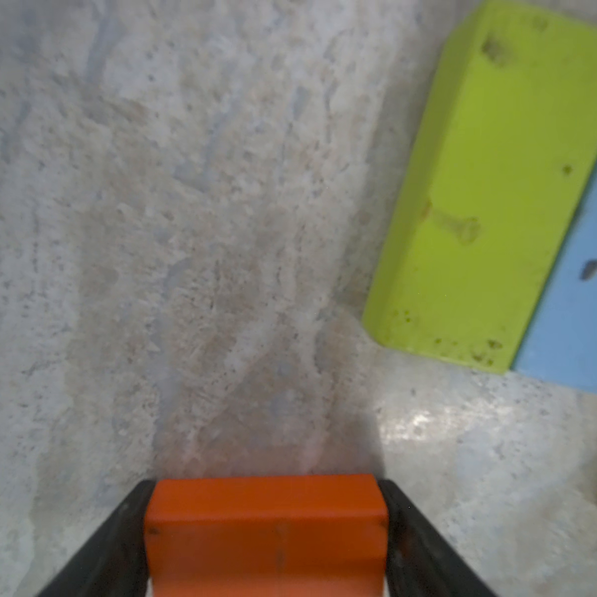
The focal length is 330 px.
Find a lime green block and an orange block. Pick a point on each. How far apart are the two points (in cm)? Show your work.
Lime green block: at (531, 79), depth ≈ 5.9 cm
Orange block: at (259, 536), depth ≈ 7.9 cm
Offset in the image plane ≈ 10.1 cm
Depth offset = 7.9 - 5.9 = 2.0 cm
Straight-line distance = √(offset in the image plane² + depth offset²) = √(10.1² + 2.0²) = 10.3 cm
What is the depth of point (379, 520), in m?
0.079
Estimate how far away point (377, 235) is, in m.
0.078
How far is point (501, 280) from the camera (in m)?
0.067
